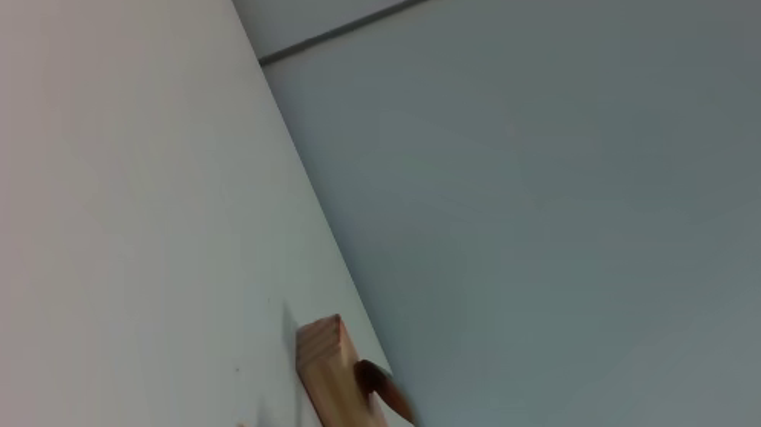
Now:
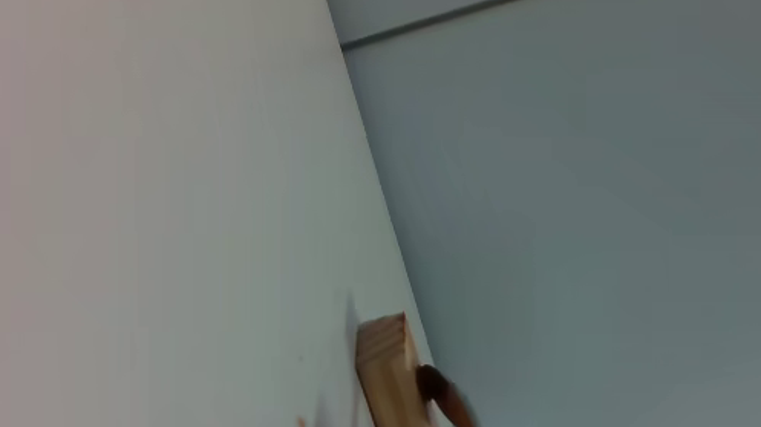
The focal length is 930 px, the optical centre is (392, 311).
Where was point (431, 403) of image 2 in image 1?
[372, 395]
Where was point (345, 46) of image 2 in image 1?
[263, 60]
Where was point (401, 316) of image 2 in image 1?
[336, 317]
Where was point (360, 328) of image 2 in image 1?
[298, 333]
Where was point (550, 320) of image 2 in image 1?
[490, 303]
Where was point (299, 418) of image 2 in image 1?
[239, 425]
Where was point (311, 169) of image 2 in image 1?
[236, 189]
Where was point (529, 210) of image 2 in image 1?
[458, 200]
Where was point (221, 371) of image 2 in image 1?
[157, 390]
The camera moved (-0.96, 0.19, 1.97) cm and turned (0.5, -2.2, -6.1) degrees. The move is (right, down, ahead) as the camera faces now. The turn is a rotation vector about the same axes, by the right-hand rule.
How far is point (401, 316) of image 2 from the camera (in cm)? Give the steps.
In image 1: (336, 317)
Lens distortion: small
Corrected for the turn = (336, 317) rotated by (-0.5, 2.2, 6.1) degrees = (371, 321)
Disparity in x = 371 - 401 = -30 px
Pixels from centre = 371 - 392 = -21 px
Depth = (focal length * move right - pixels from centre * move ahead) / disparity = (930 * (-0.96) - (-21) * 1.97) / (-30) = (-892.8 - (-41.37)) / (-30) = -851.43 / (-30) = 28.4 cm
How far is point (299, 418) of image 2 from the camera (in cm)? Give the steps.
In image 1: (239, 425)
Lens distortion: small
Corrected for the turn = (239, 425) rotated by (-0.5, 2.2, 6.1) degrees = (264, 418)
Disparity in x = 264 - 299 = -35 px
Pixels from centre = 264 - 392 = -128 px
Depth = (focal length * move right - pixels from centre * move ahead) / disparity = (930 * (-0.96) - (-128) * 1.97) / (-35) = (-892.8 - (-252.16)) / (-35) = -640.64 / (-35) = 18.3 cm
